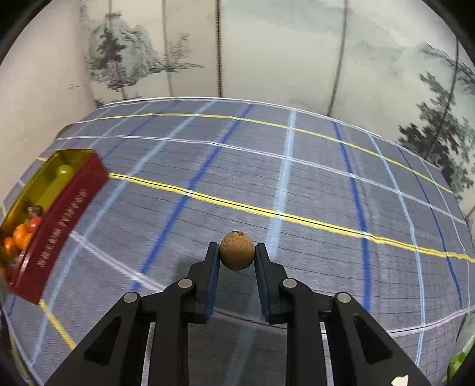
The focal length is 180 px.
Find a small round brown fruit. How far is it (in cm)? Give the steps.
Position in the image: (236, 247)
Opposite edges: (237, 230), (237, 270)
Apparent span = 270 - 230 = 40 px
Physical span ≈ 2.6 cm
Depth = focal length * physical span / apparent span = 180 * 2.6 / 40 = 11.7 cm
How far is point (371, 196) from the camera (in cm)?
20.7
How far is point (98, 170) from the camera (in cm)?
20.3
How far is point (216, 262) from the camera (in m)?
0.10
